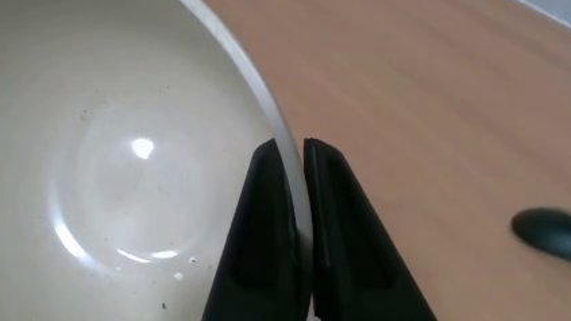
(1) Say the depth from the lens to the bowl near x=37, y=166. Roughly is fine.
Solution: Approximately 162 mm
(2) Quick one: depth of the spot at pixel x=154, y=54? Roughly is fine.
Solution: Approximately 144 mm
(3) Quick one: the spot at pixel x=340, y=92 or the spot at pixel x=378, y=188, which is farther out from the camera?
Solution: The spot at pixel x=340, y=92
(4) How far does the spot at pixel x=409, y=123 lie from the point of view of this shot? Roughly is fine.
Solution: Approximately 429 mm
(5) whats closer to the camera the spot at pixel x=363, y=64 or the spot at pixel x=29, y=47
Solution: The spot at pixel x=29, y=47
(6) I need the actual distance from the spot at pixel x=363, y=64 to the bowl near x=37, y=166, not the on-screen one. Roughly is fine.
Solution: Approximately 392 mm
